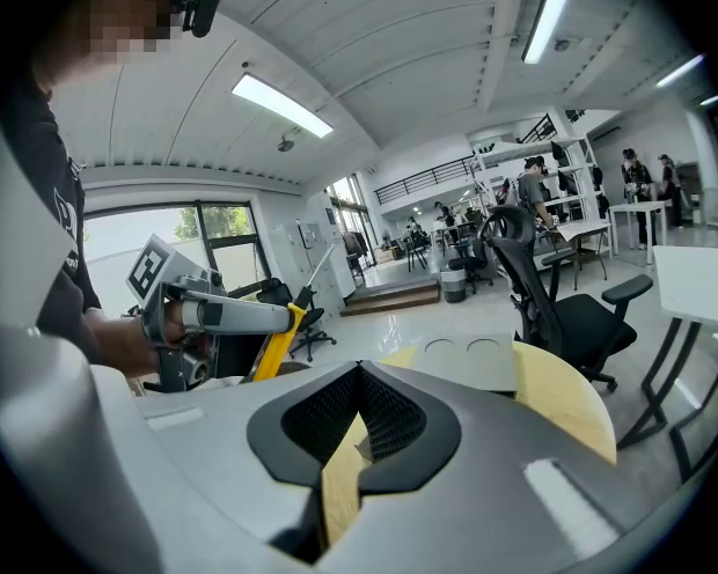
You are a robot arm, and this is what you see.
point x=229, y=286 camera range	2.38 m
point x=474, y=280 camera range	2.51 m
point x=327, y=137 camera range	2.10 m
